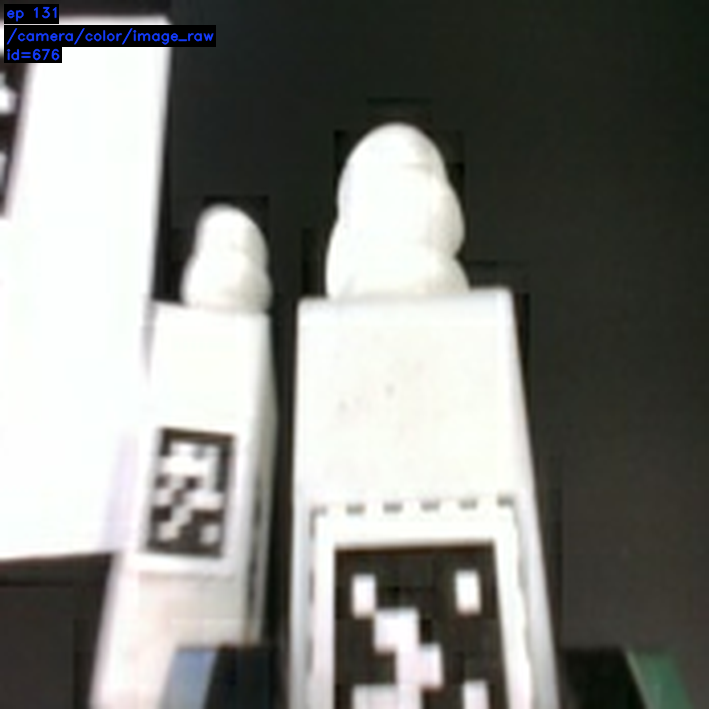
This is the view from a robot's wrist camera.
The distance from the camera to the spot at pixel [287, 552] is 19.4 cm.
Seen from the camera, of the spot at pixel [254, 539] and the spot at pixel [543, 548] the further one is the spot at pixel [543, 548].
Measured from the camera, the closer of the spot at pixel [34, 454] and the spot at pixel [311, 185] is the spot at pixel [34, 454].
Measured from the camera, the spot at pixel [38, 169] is 24.0 cm away.
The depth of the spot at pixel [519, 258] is 23.3 cm.
